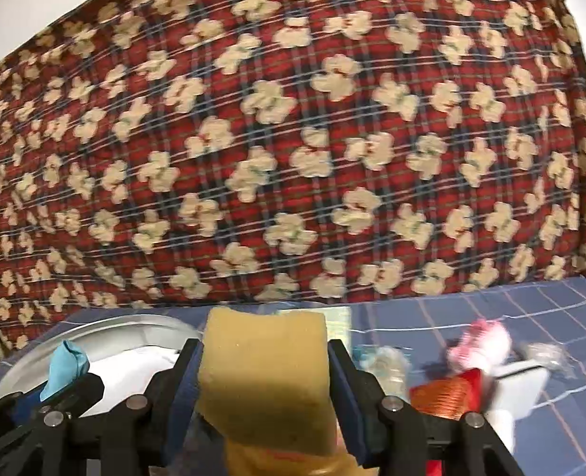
Input: From the camera, how far is the spot at [365, 155] in millimeters? Answer in a sentence.
Output: Relative to the camera, the spot at [365, 155] sits at a depth of 424 millimetres.
Input: How far is the spot at [64, 293] from me, looking through this camera in millimeters? Answer in a sentence.
Output: In camera coordinates, the spot at [64, 293] has a depth of 569 millimetres.
Input: Farther one, the spot at [387, 412] or the spot at [318, 192]? Answer in a sentence.
Output: Comparing the spot at [387, 412] with the spot at [318, 192], the object at greater depth is the spot at [318, 192].
Input: how far away is the spot at [177, 136] from the camera in this shot
[millimeters] Answer in a sentence.
Output: The spot at [177, 136] appears at a camera distance of 428 millimetres.
Input: Estimate depth: the spot at [382, 206]. [millimeters] Answer in a sentence.
Output: The camera is separated from the spot at [382, 206] by 442 millimetres.
Input: Give me the depth of the spot at [154, 166]. [millimeters] Answer in a sentence.
Output: The distance between the camera and the spot at [154, 166] comes out to 437 millimetres.
Input: I'm wondering how far the spot at [387, 412] is from the spot at [382, 206]. [millimeters] Answer in a sentence.
Output: The Euclidean distance from the spot at [382, 206] to the spot at [387, 412] measures 403 millimetres.
